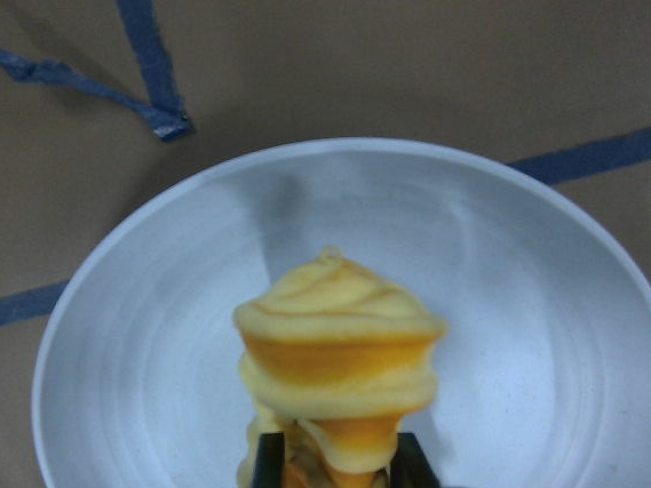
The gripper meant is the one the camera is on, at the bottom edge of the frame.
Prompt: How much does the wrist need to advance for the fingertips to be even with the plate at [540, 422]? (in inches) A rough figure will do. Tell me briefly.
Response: 1 in forward.

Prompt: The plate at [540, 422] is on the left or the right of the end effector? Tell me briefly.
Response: Right, no doubt.

